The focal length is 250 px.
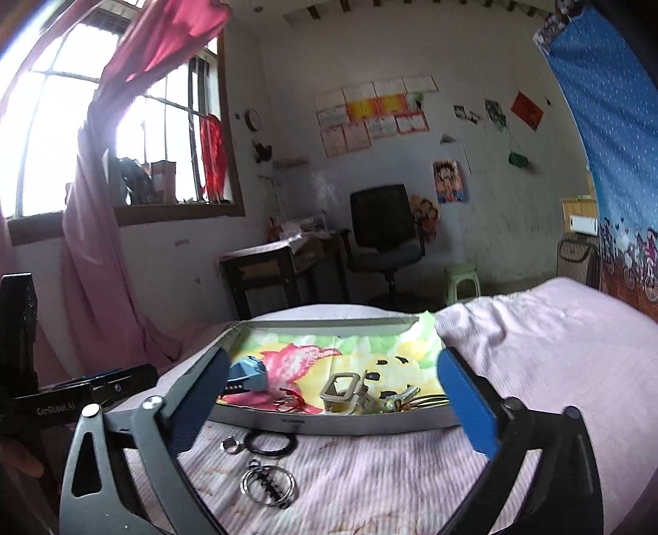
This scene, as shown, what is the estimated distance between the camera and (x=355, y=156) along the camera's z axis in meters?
1.998

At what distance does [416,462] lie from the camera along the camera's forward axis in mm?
169

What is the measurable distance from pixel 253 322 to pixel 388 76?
2.404 m

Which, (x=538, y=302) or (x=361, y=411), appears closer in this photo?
(x=361, y=411)

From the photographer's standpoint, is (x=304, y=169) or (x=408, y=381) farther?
(x=304, y=169)

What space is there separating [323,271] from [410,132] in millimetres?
1455

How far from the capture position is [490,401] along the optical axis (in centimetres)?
6.3

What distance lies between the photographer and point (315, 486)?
6.30 inches

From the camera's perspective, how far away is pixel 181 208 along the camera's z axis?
3.165 feet

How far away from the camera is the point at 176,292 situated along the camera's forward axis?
88.5cm

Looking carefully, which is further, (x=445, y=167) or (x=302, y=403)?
(x=445, y=167)

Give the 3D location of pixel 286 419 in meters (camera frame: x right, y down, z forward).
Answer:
(-0.045, 0.141, 0.221)

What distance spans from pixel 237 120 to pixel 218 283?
47.56 inches

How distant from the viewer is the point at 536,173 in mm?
1591

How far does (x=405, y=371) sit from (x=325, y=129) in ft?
7.299

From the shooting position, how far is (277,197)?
196.9cm

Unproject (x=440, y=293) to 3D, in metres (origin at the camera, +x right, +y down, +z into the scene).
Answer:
(0.953, 0.135, 2.049)

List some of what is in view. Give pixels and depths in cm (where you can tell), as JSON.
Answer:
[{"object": "beige hair clip", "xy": [343, 392], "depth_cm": 25.6}, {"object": "tray", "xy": [341, 424], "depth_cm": 21.6}, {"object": "small silver ring", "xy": [230, 445]}, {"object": "black hair tie", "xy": [271, 444]}]
